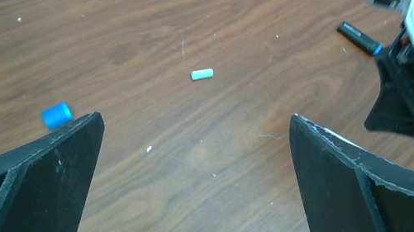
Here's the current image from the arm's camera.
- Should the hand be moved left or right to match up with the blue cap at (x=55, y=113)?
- left
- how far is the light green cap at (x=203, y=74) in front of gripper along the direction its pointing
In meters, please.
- 0.224 m
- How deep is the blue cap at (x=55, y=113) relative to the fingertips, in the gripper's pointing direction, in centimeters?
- 14.0 cm
